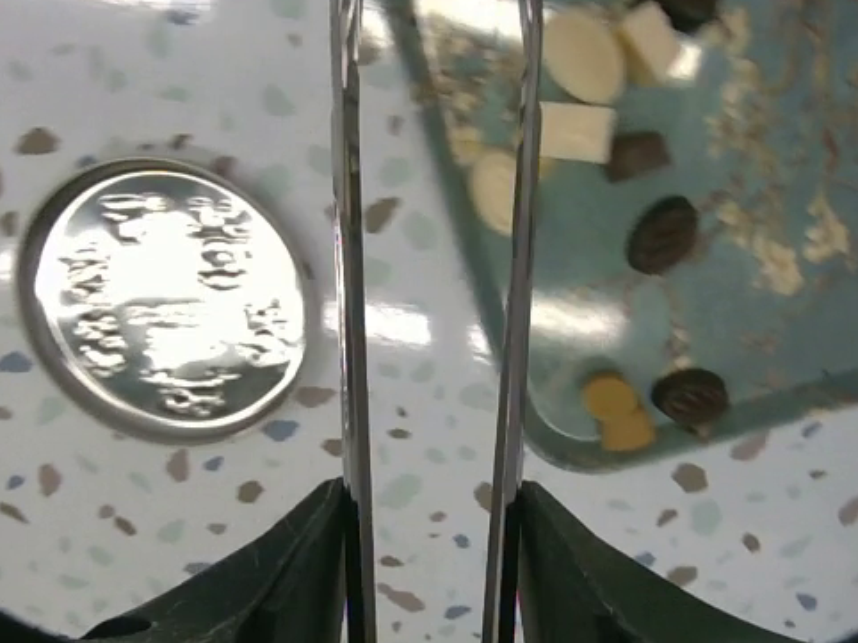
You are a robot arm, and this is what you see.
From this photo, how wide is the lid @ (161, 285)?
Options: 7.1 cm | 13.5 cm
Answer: 13.5 cm
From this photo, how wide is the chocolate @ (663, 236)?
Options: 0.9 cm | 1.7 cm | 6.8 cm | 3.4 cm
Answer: 3.4 cm
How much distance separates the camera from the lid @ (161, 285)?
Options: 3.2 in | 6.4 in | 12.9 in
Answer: 12.9 in
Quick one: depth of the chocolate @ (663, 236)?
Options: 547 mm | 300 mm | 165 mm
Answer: 300 mm
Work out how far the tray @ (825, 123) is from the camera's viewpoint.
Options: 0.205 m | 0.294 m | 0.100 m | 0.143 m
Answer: 0.294 m
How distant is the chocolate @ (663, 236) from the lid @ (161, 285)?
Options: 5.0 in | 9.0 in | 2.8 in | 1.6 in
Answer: 9.0 in
